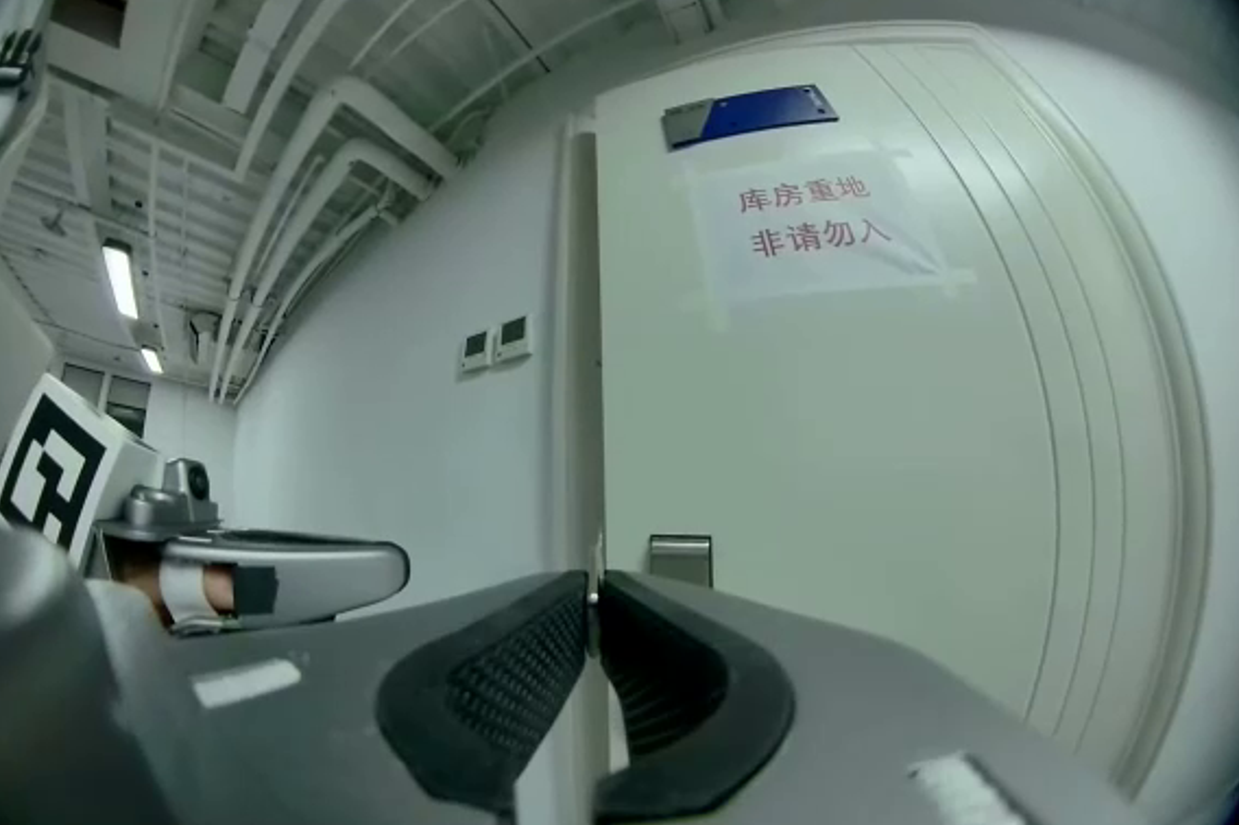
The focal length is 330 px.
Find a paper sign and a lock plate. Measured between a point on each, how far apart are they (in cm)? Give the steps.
Paper sign: pixel (819, 223), depth ≈ 34.1 cm
Lock plate: pixel (679, 557), depth ≈ 33.9 cm
Offset in the image plane ≈ 44.3 cm
Depth offset = 34.1 - 33.9 = 0.2 cm
Straight-line distance = √(offset in the image plane² + depth offset²) = √(44.3² + 0.2²) = 44.3 cm
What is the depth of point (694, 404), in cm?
37.1
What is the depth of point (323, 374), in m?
1.15
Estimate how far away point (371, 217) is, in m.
1.01
